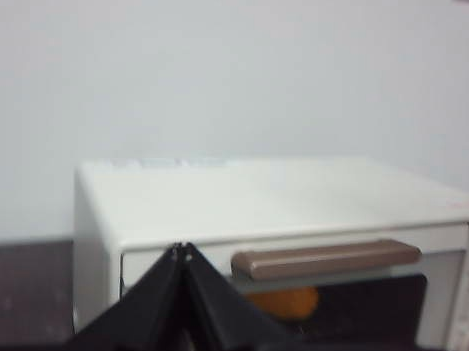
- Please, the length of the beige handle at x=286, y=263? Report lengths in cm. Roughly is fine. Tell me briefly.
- Approximately 14 cm.
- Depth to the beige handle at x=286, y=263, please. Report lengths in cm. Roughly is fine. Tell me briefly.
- Around 29 cm.
